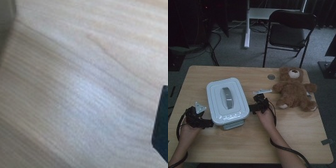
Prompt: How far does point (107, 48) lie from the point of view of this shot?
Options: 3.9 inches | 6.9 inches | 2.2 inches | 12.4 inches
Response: 6.9 inches

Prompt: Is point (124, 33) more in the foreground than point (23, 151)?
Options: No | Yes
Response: No

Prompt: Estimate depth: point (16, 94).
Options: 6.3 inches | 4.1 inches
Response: 6.3 inches

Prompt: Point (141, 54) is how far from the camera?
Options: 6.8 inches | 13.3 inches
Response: 6.8 inches

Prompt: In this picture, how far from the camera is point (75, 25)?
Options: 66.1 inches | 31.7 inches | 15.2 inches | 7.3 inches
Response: 7.3 inches

